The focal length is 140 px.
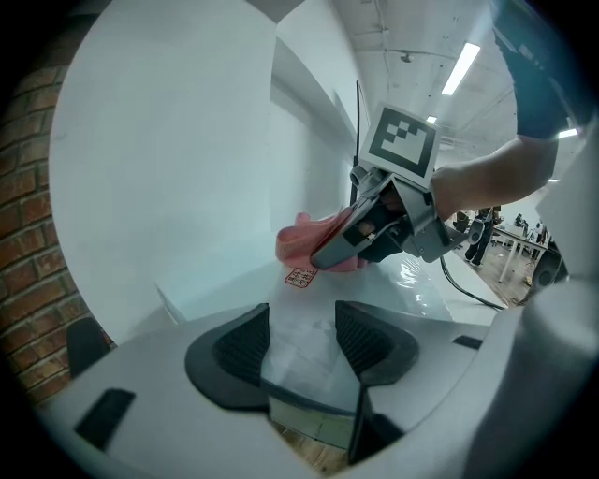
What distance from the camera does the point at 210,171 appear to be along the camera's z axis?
8.50 inches

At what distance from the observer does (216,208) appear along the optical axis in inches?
9.63

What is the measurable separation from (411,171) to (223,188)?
290mm

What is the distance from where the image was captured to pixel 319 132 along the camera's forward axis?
93.3cm

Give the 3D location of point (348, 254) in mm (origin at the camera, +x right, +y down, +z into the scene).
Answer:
(49, 18, 141)

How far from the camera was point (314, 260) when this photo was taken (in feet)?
0.515

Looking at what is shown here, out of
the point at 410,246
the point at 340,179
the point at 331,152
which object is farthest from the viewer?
the point at 340,179

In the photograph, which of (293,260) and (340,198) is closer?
(293,260)

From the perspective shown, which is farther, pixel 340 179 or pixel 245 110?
pixel 340 179

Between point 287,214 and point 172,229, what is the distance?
2.094ft

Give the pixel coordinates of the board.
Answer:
(299, 360)

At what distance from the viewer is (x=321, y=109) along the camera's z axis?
775mm

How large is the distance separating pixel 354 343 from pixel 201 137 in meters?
0.331

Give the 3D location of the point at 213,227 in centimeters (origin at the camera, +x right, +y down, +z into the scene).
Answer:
(-16.8, -1.7, 24.7)

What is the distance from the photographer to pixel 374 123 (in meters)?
0.095

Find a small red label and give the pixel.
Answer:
[299,277]

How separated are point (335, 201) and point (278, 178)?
103.0cm

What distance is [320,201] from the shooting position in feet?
3.864

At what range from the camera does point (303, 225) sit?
0.151 metres
